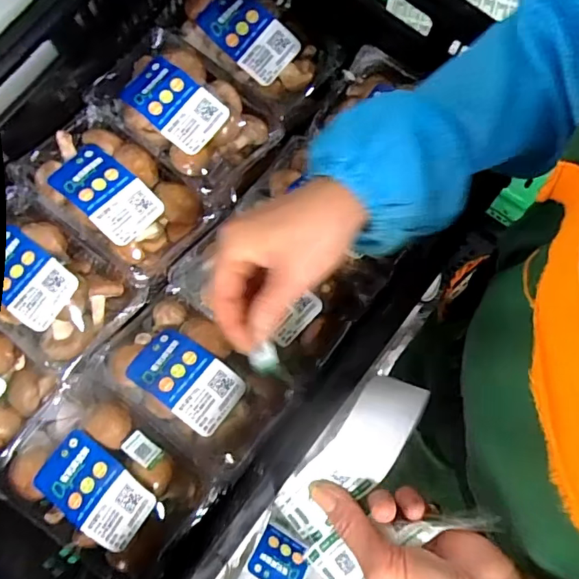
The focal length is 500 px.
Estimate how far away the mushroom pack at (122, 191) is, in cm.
51.2
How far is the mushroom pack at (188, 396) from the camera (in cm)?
46.5
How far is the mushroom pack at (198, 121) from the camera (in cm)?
53.0
